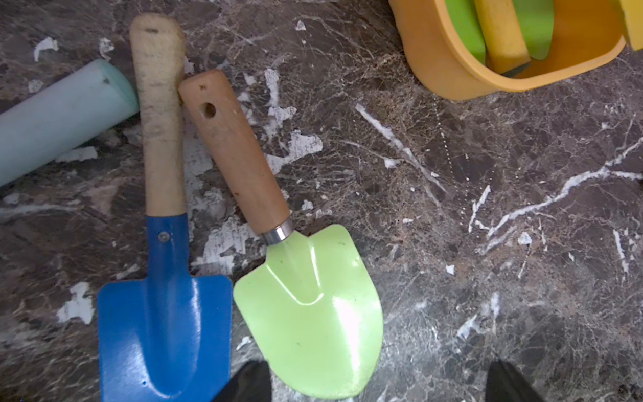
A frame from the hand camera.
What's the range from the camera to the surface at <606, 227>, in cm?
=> Depth: 27.4 cm.
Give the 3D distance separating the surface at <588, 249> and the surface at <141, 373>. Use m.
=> That's roughly 0.331 m.
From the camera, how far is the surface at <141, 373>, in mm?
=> Around 195 mm.
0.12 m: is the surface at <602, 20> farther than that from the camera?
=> Yes.
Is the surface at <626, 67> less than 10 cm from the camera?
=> No.
